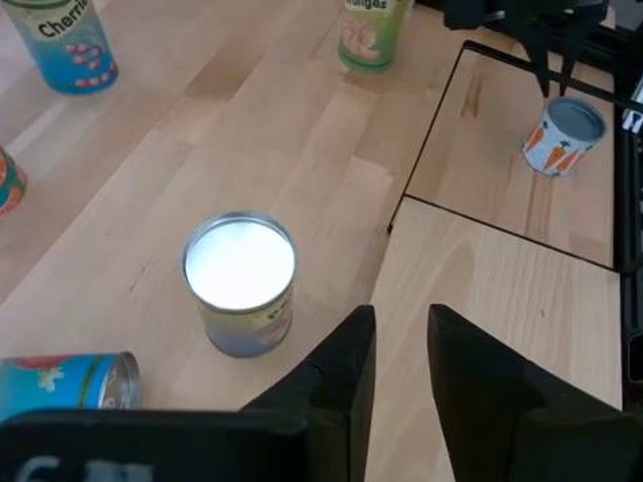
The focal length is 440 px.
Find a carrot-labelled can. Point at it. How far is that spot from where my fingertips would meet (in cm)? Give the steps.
Where the fingertips would meet: pixel (399, 321), depth ≈ 11.0 cm
Carrot-labelled can: pixel (567, 134), depth ≈ 43.1 cm
Ahead = object depth - fingertip depth = 43.1 - 11.0 = 32.1 cm
Right of the fingertips ≈ 19.8 cm
Down from the fingertips ≈ -13.0 cm
Straight-line distance = √(ahead² + right² + down²) = √(32.1² + 19.8² + (-13.0)²) = 39.9 cm
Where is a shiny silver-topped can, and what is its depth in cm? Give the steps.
Position in the image: (240, 255)
Edges: (188, 284), (292, 284)
Apparent size = 292 - 188 = 104 px
Real size ≈ 5.9 cm
Depth = focal length · real size / apparent size = 440 · 5.9 / 104 = 25.0 cm
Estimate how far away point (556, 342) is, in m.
0.33
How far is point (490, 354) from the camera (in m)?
0.08
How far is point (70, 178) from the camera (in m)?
0.38
